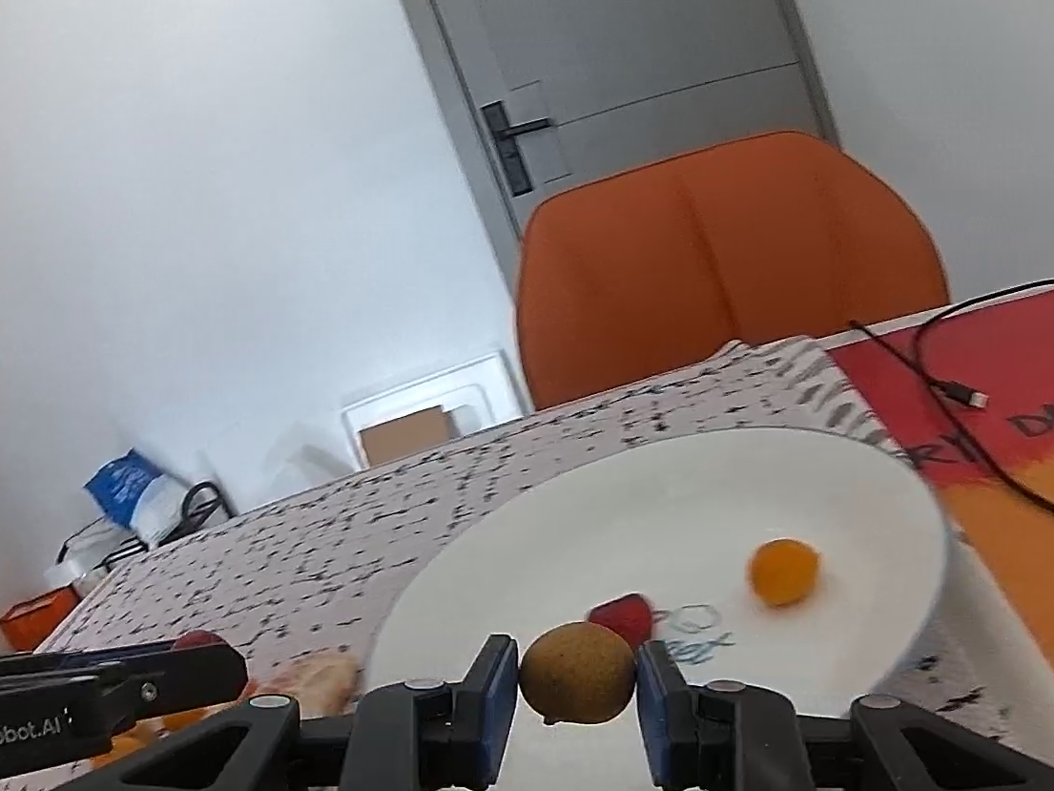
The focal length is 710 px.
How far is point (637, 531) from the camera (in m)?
0.311
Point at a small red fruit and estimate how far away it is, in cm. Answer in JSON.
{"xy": [636, 617], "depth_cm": 24.2}
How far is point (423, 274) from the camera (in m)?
1.676
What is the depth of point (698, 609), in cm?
26.3
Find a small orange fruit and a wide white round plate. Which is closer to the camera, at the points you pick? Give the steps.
Small orange fruit: at (785, 566), depth ≈ 24.1 cm
Wide white round plate: at (668, 522), depth ≈ 30.9 cm
Comparison: 24.1 < 30.9
Answer: small orange fruit
